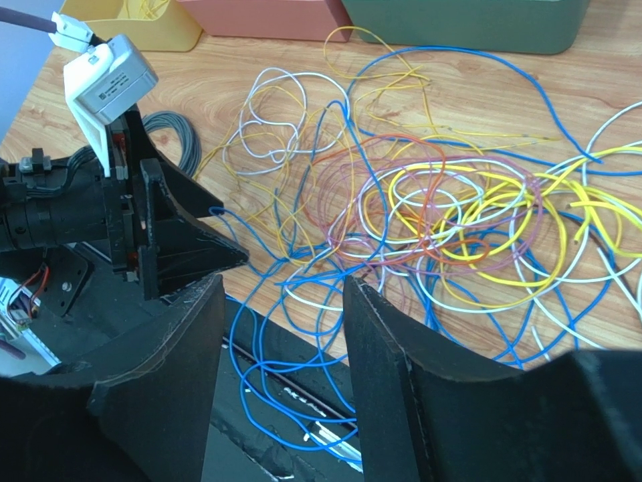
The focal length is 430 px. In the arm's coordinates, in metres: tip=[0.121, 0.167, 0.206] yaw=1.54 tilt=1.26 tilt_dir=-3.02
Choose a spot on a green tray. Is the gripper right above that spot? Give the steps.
Green tray: at (504, 25)
Going straight down, the gripper lands at: (402, 343)
Gap right in the image ≈ 0.104 m
Gap up in the image ≈ 0.217 m
Image right, in the arm's axes = (cos(yaw), sin(yaw)) = (cos(1.54), sin(1.54)) = (0.031, 1.000)
Image up, in the arm's axes = (-sin(yaw), cos(yaw)) = (-1.000, 0.031)
Move = gap right × image right + gap up × image up = 0.104 × (0.031, 1.000) + 0.217 × (-1.000, 0.031) = (-0.214, 0.111) m
New position = tip + move = (0.121, 0.167) + (-0.214, 0.111) = (-0.093, 0.278) m
Distance to move = √((-0.214)² + 0.111²) = 0.241 m
Lined up (within 0.02 m)? 0.241 ≥ 0.02, so no
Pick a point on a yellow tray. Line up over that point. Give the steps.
Yellow tray: at (159, 25)
Going straight down, the gripper lands at: (402, 343)
Gap right in the image ≈ -0.226 m
Gap up in the image ≈ 0.358 m
Image right, in the arm's axes = (cos(yaw), sin(yaw)) = (cos(1.54), sin(1.54)) = (0.031, 1.000)
Image up, in the arm's axes = (-sin(yaw), cos(yaw)) = (-1.000, 0.031)
Move = gap right × image right + gap up × image up = -0.226 × (0.031, 1.000) + 0.358 × (-1.000, 0.031) = (-0.365, -0.215) m
New position = tip + move = (0.121, 0.167) + (-0.365, -0.215) = (-0.244, -0.048) m
Distance to move = √((-0.365)² + (-0.215)²) = 0.424 m
Already lined up (within 0.02 m)? 0.424 ≥ 0.02, so no
